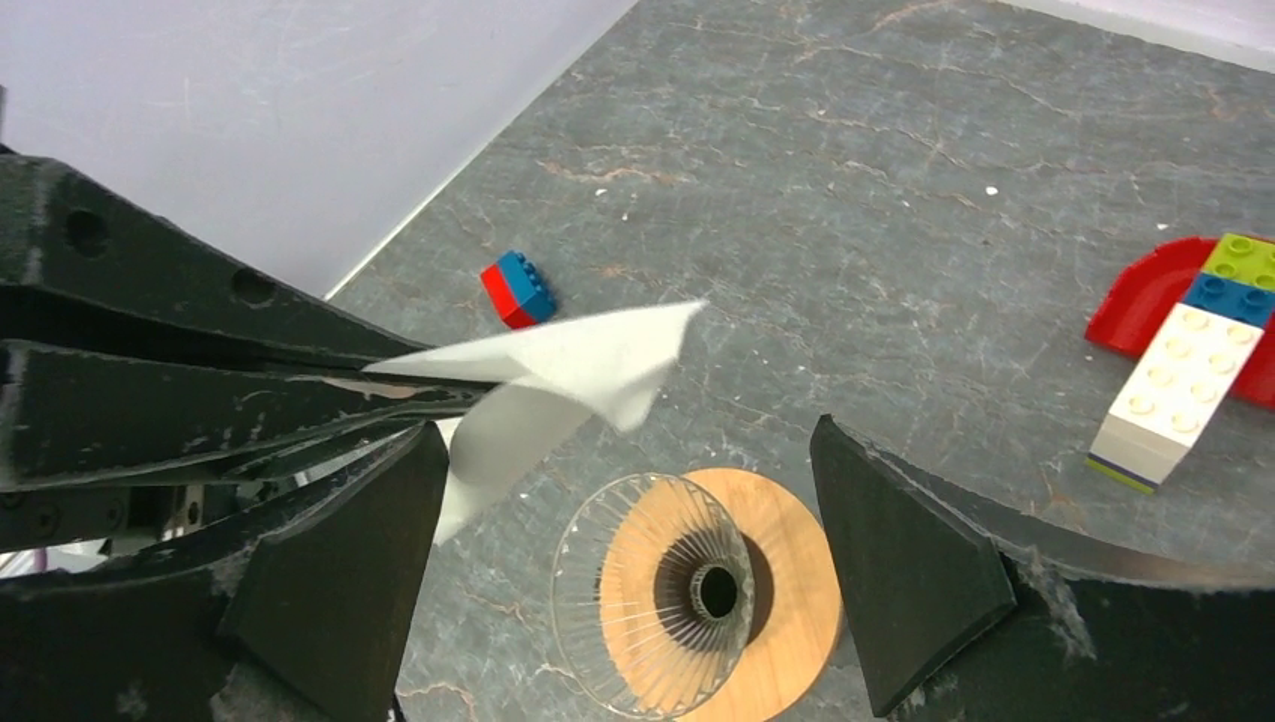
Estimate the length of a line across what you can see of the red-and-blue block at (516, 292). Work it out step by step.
True size ≈ 4.6 cm
Edge pixels: (495, 307), (540, 277)
Size in the image = √((540 - 495)² + (307 - 277)²) = 54 px
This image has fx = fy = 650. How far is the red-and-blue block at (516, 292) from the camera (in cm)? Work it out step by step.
Distance = focal length · true size / size in the image = 650 · 4.6 / 54 = 55.4 cm
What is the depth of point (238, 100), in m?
0.627
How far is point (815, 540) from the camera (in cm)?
30.1
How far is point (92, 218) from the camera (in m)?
0.106
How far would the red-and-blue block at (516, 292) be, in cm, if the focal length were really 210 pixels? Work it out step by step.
Distance = focal length · true size / size in the image = 210 · 4.6 / 54 = 17.9 cm
